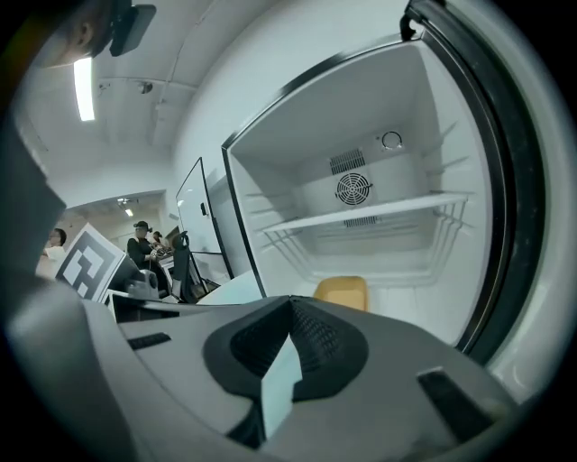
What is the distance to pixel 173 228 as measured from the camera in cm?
264.7

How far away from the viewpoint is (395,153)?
9.35 inches

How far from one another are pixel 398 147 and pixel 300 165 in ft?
0.857

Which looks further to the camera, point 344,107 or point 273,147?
point 273,147

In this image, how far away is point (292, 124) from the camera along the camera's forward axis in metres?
0.211

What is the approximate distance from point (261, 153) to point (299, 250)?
0.283 meters

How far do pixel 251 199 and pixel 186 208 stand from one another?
1733 millimetres

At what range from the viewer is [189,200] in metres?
1.338

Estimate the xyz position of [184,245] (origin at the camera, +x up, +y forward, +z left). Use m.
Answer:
(-0.162, 1.085, 0.978)

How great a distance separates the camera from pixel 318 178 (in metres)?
0.365

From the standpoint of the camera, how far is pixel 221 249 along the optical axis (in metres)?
1.097

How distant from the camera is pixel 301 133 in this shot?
0.799 feet

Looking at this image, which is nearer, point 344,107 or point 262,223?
point 344,107

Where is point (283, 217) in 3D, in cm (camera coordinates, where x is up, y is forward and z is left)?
(2.9, 36.6, 1.5)

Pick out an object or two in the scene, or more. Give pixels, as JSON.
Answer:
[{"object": "wire shelf", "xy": [379, 212]}]

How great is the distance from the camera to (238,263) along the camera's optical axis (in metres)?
1.542

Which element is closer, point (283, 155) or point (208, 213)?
point (283, 155)

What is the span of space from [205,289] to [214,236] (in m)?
1.631
